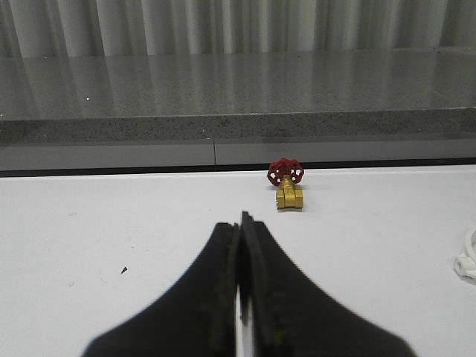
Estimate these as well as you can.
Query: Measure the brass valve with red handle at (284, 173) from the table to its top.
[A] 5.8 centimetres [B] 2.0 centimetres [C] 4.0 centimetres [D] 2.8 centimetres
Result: C
